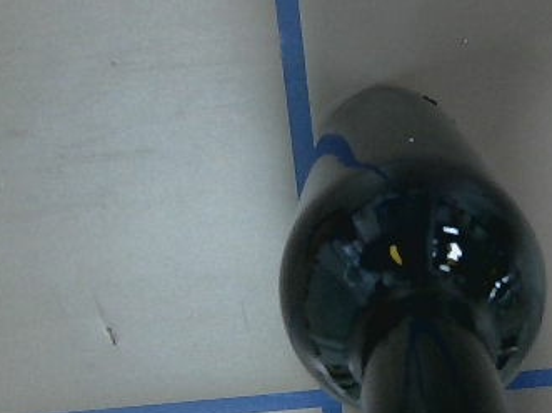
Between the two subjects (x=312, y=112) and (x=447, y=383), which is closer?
(x=447, y=383)

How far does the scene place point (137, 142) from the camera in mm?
355

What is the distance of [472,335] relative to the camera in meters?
0.16

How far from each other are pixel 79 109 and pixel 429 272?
222mm

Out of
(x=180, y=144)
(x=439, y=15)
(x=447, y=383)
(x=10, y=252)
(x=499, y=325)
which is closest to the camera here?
(x=447, y=383)

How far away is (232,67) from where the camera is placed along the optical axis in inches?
13.39

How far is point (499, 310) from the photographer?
18.3 centimetres

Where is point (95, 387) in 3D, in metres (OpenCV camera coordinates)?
(-0.088, 0.089, 0.396)

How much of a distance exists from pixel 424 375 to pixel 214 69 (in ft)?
0.75

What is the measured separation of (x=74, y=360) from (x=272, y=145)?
14.7 centimetres

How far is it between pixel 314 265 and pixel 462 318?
4.2 centimetres

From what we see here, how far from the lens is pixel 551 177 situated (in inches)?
13.41

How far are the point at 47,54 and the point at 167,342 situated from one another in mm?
145

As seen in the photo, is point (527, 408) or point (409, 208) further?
point (527, 408)

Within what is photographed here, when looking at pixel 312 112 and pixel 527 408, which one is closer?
pixel 312 112

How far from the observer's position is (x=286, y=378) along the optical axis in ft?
1.26

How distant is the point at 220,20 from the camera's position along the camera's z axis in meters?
0.34

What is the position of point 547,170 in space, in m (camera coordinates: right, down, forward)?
(0.124, -0.016, 0.340)

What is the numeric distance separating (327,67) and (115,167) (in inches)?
4.19

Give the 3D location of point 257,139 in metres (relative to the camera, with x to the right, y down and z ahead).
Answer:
(-0.008, -0.030, 0.349)

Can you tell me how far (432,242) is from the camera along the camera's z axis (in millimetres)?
181

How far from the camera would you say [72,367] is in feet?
1.29

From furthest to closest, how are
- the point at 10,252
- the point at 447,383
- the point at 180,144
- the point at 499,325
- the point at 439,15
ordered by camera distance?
the point at 10,252, the point at 180,144, the point at 439,15, the point at 499,325, the point at 447,383
